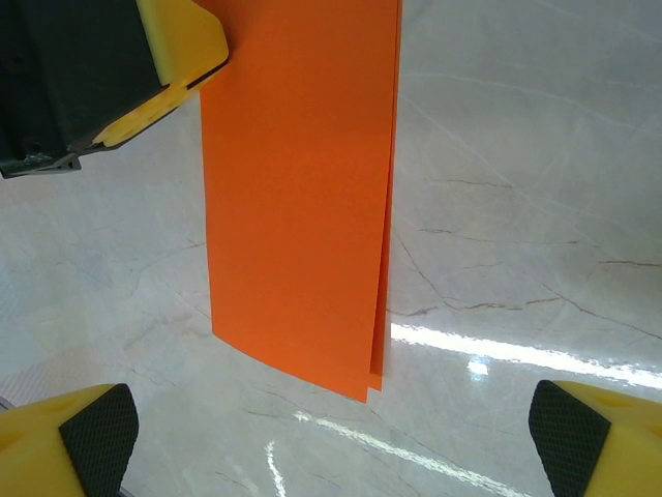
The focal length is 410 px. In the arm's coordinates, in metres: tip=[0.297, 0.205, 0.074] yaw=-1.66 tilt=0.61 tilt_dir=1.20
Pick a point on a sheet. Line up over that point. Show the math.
Sheet: pixel (300, 197)
Going straight down, the gripper lands at: (433, 302)
Error right in the picture ~ -0.059 m
Error up in the picture ~ 0.032 m
Picture right, in the arm's axes = (cos(yaw), sin(yaw)) = (cos(-1.66), sin(-1.66)) = (-0.089, -0.996)
Picture up, in the arm's axes = (-sin(yaw), cos(yaw)) = (0.996, -0.089)
Move = error right * picture right + error up * picture up = -0.059 * (-0.089, -0.996) + 0.032 * (0.996, -0.089) = (0.037, 0.056) m
Target = tip + move = (0.297, 0.205) + (0.037, 0.056) = (0.334, 0.261) m
Distance to move = sqrt(0.037**2 + 0.056**2) = 0.067 m
Lined up before moving (within 0.02 m)? 0.067 >= 0.02, so no
